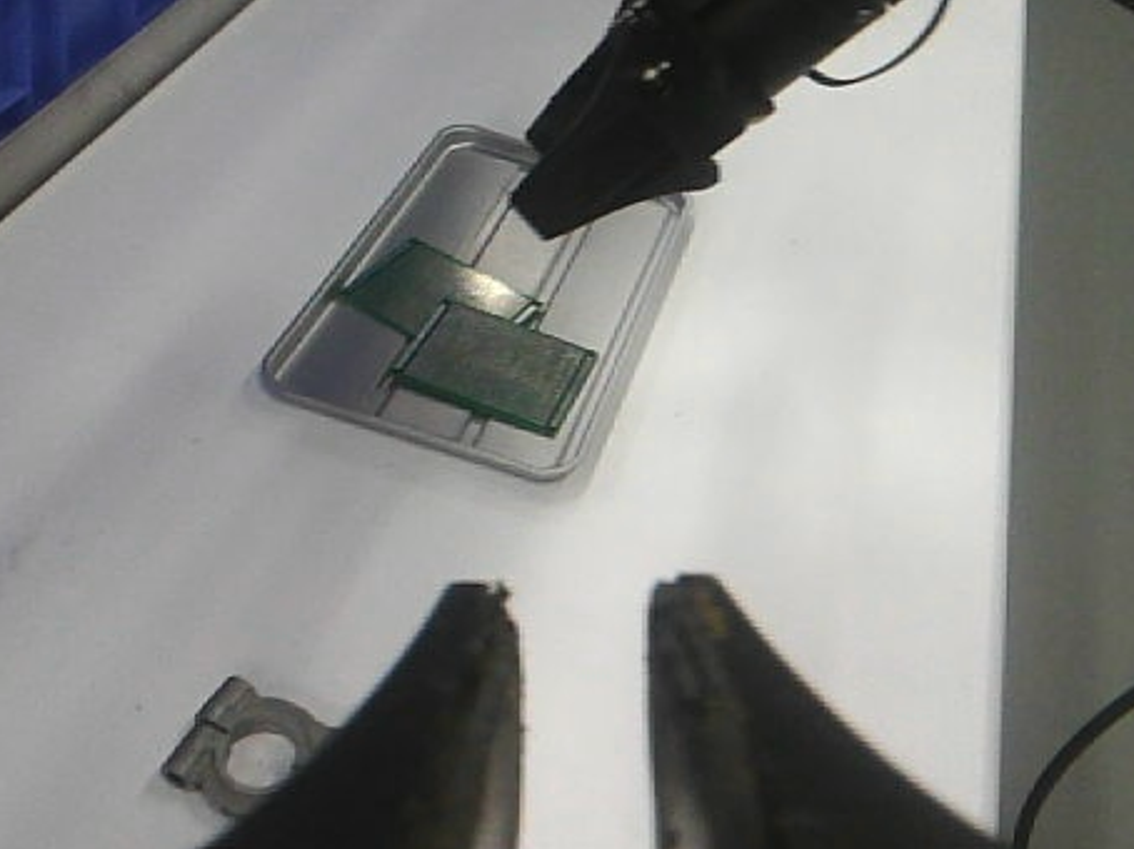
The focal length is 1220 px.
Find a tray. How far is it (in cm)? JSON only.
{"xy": [600, 283], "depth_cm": 61.8}
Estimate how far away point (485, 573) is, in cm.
47.9
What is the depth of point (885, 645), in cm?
47.8
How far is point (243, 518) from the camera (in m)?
0.484
